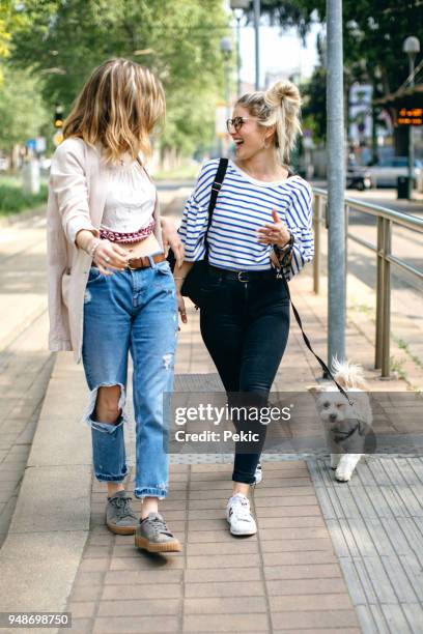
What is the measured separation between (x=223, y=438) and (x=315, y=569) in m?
1.56

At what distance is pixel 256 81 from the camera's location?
2069 centimetres

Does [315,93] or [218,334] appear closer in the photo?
[218,334]

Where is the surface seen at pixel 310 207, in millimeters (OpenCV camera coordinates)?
(396, -437, 4438)

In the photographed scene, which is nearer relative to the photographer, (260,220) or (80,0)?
(260,220)

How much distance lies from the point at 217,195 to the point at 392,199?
1375 inches

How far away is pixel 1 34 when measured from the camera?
18.5m

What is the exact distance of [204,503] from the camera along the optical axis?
4734 mm

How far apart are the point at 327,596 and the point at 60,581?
929 millimetres

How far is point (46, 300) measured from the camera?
1262 cm

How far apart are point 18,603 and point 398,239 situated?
13.2 feet

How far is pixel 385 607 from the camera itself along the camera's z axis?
3.58 m

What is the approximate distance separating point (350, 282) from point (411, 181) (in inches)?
980

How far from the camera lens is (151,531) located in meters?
4.11

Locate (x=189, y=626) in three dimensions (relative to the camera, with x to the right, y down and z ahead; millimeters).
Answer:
(-70, 972, 3488)

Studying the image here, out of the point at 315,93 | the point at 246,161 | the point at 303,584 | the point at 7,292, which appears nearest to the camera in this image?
the point at 303,584

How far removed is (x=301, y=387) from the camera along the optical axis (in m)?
6.97

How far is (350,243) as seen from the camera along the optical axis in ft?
30.3

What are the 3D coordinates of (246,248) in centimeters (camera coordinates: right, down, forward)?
(14, -28, 445)

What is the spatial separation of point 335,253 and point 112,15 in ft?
115

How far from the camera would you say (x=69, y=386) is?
23.6 feet

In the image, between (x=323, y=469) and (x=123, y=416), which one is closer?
(x=123, y=416)

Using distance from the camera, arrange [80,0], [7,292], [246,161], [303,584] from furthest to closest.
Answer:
[80,0], [7,292], [246,161], [303,584]
